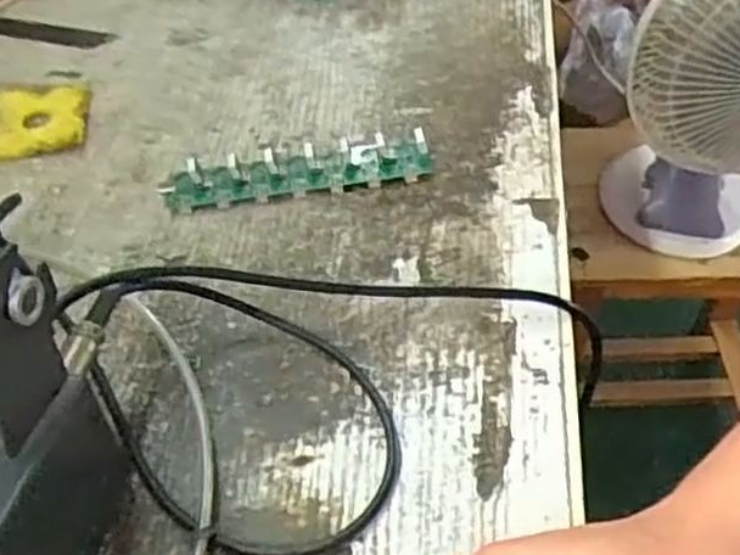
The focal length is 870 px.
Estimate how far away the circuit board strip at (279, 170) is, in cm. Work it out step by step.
Edge pixels: (159, 190), (430, 152)
True size: about 14.5 cm
Size in the image = sqrt((430 - 159)^2 + (190 - 152)^2) = 274 px
Distance from the camera = focal length * true size / size in the image = 870 * 14.5 / 274 = 46.0 cm
